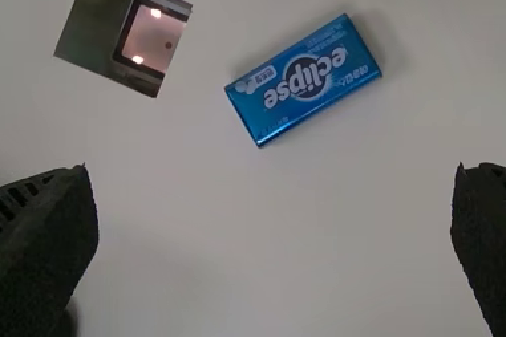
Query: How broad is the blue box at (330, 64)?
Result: 0.037 m
